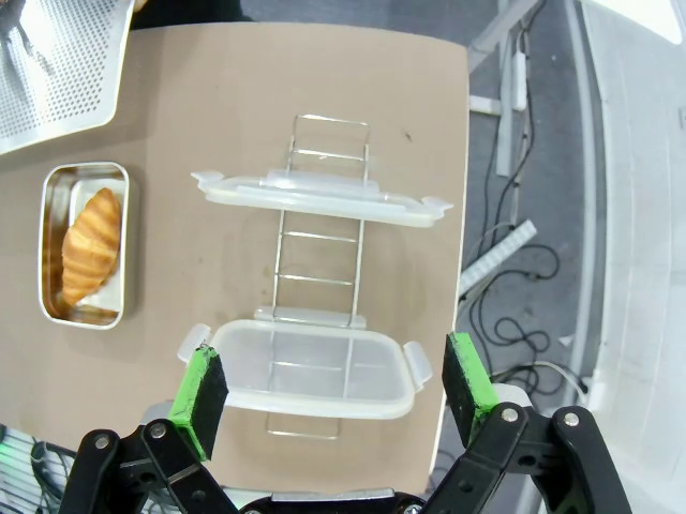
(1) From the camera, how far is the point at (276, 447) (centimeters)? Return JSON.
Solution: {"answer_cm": 43.0}
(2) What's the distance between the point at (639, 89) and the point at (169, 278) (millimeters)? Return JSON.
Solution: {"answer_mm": 1795}
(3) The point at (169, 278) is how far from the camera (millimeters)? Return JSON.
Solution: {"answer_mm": 427}
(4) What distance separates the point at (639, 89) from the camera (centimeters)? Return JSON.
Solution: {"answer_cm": 118.8}
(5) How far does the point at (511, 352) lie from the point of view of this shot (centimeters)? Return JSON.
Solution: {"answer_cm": 152.2}
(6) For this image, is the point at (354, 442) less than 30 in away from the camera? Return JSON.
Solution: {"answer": true}
